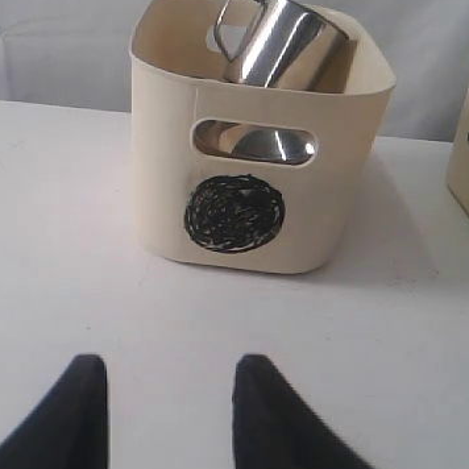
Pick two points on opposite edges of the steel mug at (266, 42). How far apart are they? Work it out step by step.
Real size ≈ 10.6 cm
Edges: (216, 20), (324, 69)
Size in pixels = √((324 − 216)² + (69 − 20)²) = 119 px
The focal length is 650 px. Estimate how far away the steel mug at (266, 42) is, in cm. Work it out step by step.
Depth = focal length × real size ÷ size in pixels = 650 × 10.6 ÷ 119 = 57.9 cm
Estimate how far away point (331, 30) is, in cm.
52.1
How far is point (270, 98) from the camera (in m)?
0.384
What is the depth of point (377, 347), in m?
0.416
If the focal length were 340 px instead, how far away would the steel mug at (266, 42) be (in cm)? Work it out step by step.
Depth = focal length × real size ÷ size in pixels = 340 × 10.6 ÷ 119 = 30.3 cm
